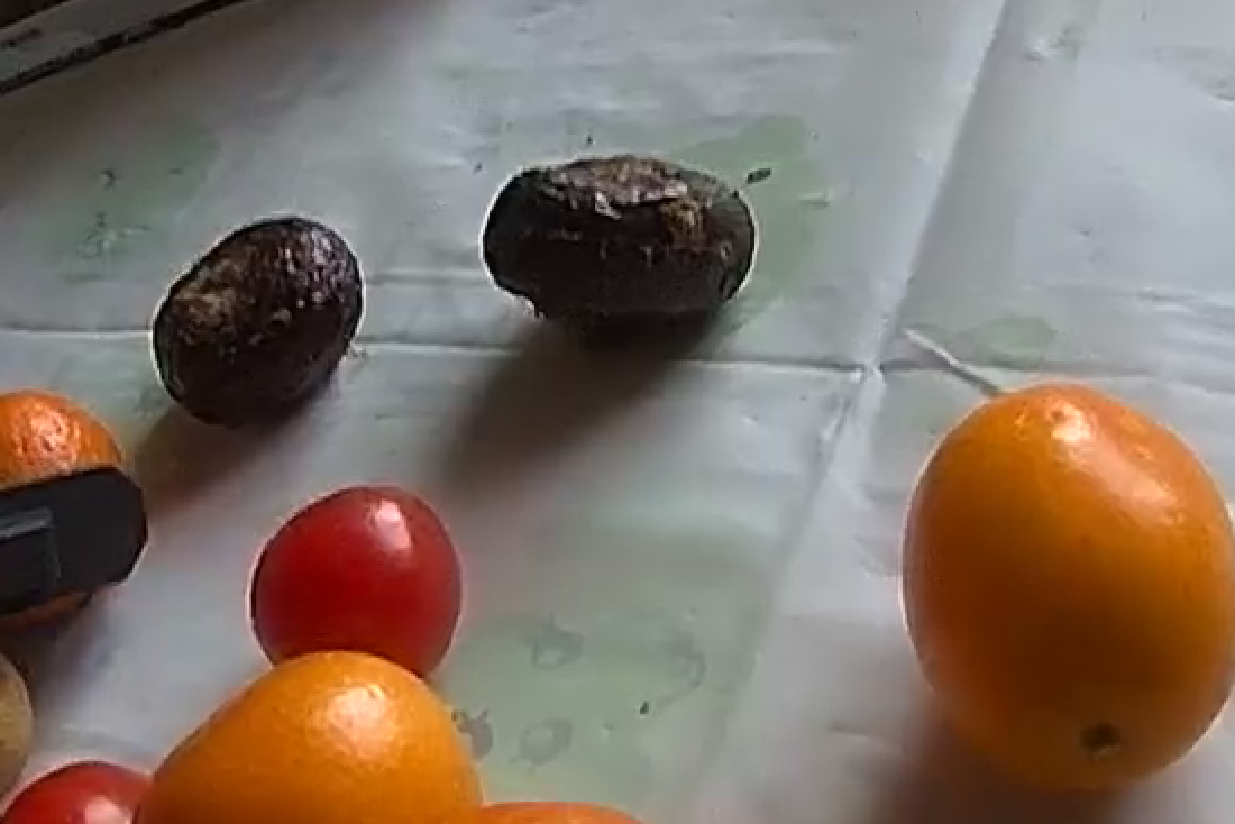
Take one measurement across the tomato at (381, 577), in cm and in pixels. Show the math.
True span ≈ 2.7 cm
Edge pixels: (256, 567), (460, 584)
Apparent span = √((460 − 256)² + (584 − 567)²) = 205 px
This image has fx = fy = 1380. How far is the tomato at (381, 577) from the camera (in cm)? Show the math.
Distance = focal length × true span ÷ apparent span = 1380 × 2.7 ÷ 205 = 18.2 cm
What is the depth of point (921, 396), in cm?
18.8
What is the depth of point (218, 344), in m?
0.221
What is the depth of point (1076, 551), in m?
0.125
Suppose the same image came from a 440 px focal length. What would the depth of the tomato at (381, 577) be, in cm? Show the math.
Distance = focal length × true span ÷ apparent span = 440 × 2.7 ÷ 205 = 5.8 cm
